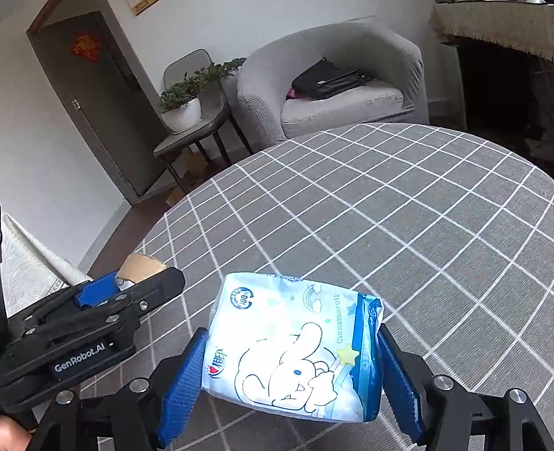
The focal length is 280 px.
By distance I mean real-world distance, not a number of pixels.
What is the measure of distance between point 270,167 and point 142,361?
263 millimetres

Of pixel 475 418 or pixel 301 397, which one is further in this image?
pixel 301 397

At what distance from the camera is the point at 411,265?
16.2 cm

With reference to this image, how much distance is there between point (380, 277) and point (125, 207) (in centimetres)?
252.6

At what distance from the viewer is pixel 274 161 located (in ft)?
1.168

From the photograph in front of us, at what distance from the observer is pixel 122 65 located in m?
2.146

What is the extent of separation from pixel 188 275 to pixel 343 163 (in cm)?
19.5

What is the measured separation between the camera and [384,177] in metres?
0.242

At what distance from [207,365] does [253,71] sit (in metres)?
1.181

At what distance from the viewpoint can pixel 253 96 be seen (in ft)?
2.971

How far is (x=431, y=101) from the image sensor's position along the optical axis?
4.401ft

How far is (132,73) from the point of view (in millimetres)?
2268

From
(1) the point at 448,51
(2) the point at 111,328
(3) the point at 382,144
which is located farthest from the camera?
(1) the point at 448,51

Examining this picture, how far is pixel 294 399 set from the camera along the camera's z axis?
0.087 m

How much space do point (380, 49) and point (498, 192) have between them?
1.042 m

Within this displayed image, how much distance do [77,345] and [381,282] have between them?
169mm

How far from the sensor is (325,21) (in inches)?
46.56

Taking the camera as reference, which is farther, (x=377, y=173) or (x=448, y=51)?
(x=448, y=51)

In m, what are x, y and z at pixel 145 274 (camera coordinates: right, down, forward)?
(-0.082, 0.029, 0.158)

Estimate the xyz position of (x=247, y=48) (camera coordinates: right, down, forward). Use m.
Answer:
(-0.176, -1.013, 1.343)

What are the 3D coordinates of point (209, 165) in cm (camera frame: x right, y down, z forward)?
(-45.3, -41.0, 181.0)

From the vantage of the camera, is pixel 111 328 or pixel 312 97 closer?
pixel 111 328

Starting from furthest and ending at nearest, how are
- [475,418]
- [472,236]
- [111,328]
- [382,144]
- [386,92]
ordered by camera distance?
[386,92] > [382,144] > [472,236] > [111,328] > [475,418]
